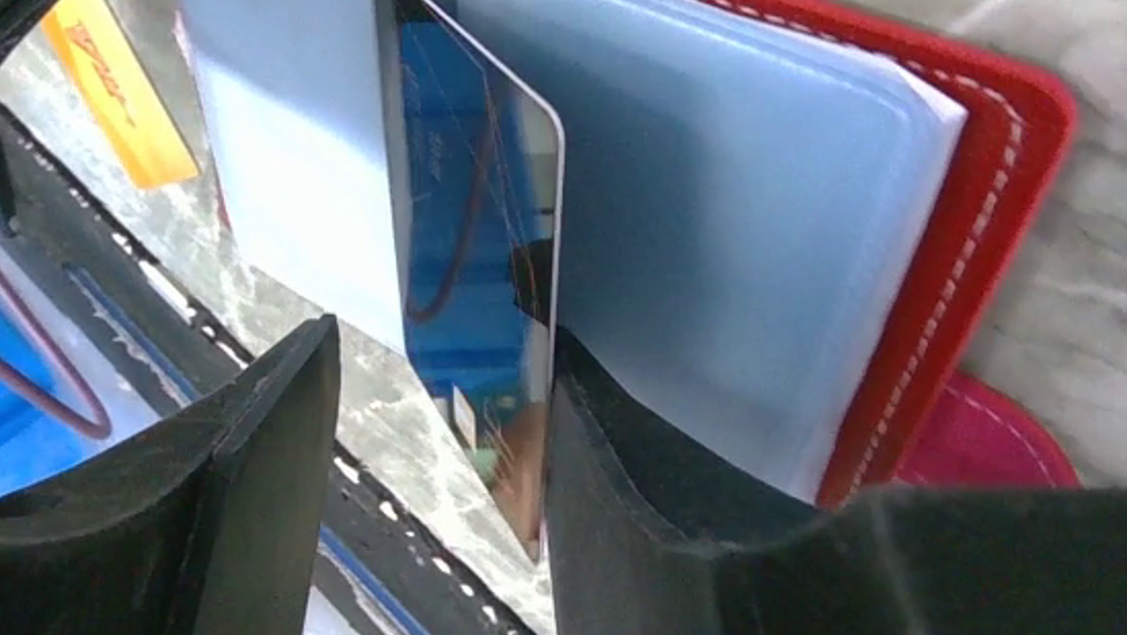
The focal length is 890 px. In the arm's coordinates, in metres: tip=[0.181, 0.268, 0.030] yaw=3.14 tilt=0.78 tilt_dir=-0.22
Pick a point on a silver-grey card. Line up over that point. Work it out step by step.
Silver-grey card: at (487, 233)
Where the gripper would land: (455, 321)
Error right in the image ≈ 0.004 m
Error up in the image ≈ 0.020 m
Image right, in the arm's axes = (cos(yaw), sin(yaw)) = (cos(3.14), sin(3.14)) = (-1.000, 0.002)
Image up, in the arm's axes = (-sin(yaw), cos(yaw)) = (-0.002, -1.000)
Move = error right × image right + error up × image up = 0.004 × (-1.000, 0.002) + 0.020 × (-0.002, -1.000) = (-0.004, -0.020) m
Goal = tip + move = (0.181, 0.268) + (-0.004, -0.020) = (0.177, 0.248) m
Distance to move = √((-0.004)² + (-0.020)²) = 0.02040 m
Lined up to begin with (within 0.02 m)? 0.02040 ≥ 0.02, so no
